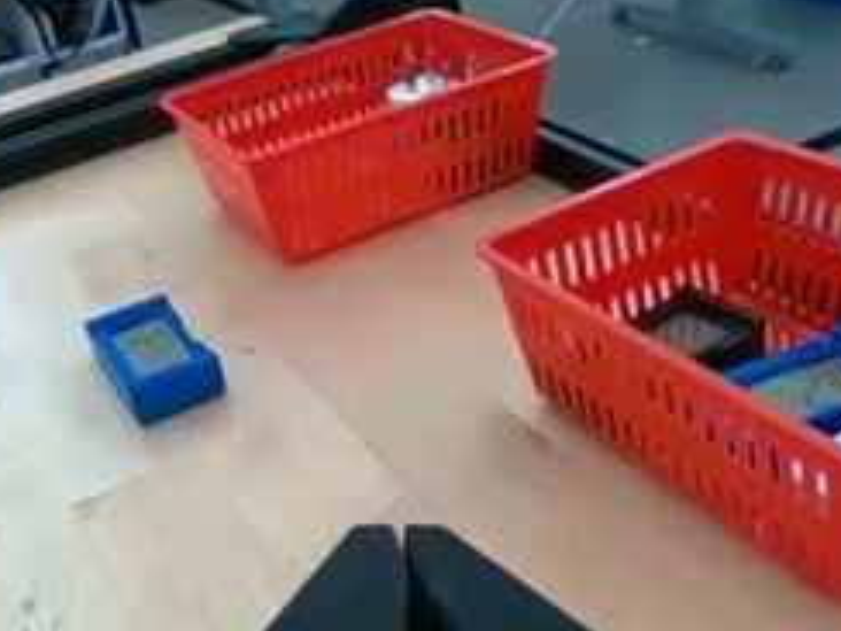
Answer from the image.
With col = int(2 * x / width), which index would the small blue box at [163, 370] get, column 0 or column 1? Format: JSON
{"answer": "column 0"}

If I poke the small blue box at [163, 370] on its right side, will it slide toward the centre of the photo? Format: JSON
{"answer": "no"}

